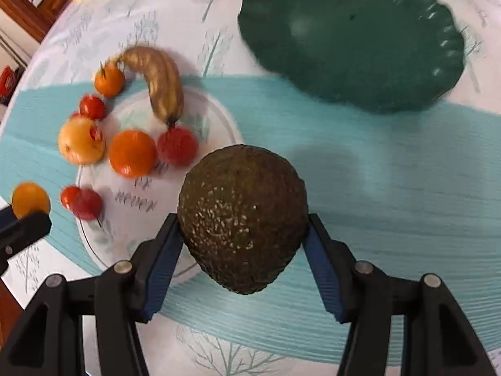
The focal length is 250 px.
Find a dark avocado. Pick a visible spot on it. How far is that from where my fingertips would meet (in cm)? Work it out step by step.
Where the fingertips would meet: at (244, 221), depth ≈ 12.9 cm
Dark avocado: at (241, 214), depth ≈ 9.0 cm
Forward = object depth − fingertip depth = 9.0 − 12.9 = -3.9 cm
Right of the fingertips ≈ -0.1 cm
Down from the fingertips ≈ -1.3 cm
Total distance = √(forward² + right² + down²) = √((-3.9)² + (-0.1)² + (-1.3)²) = 4.1 cm
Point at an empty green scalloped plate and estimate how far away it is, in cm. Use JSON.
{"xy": [351, 34], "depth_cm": 21.0}
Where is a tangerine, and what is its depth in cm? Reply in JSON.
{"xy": [109, 80], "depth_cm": 25.1}
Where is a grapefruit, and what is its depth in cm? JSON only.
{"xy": [80, 141], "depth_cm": 21.2}
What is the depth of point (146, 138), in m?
0.207
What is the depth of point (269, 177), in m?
0.096
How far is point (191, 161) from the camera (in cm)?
21.0
